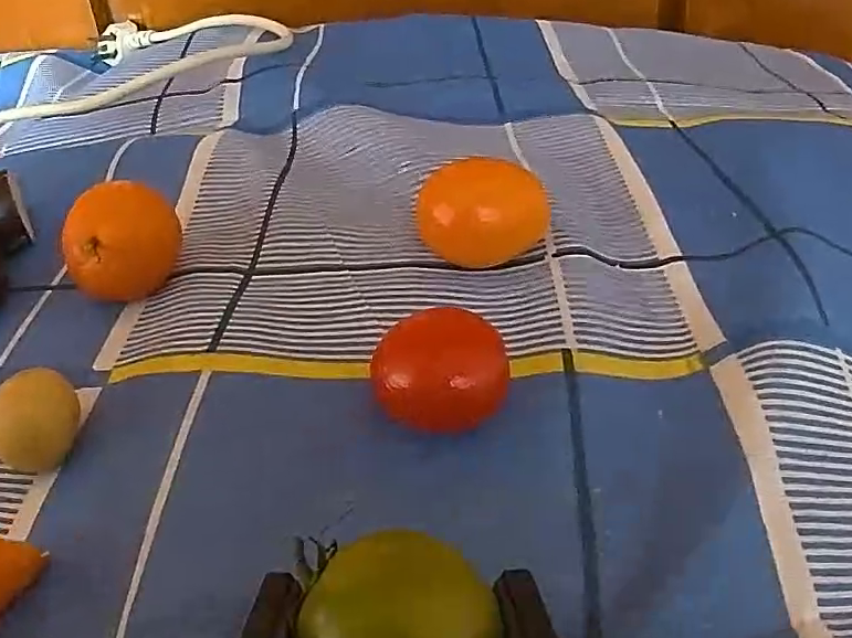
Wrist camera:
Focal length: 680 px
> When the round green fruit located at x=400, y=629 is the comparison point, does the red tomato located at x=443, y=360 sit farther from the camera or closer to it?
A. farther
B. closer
A
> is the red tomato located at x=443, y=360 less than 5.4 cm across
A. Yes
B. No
A
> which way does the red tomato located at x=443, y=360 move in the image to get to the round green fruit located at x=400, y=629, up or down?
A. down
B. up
A
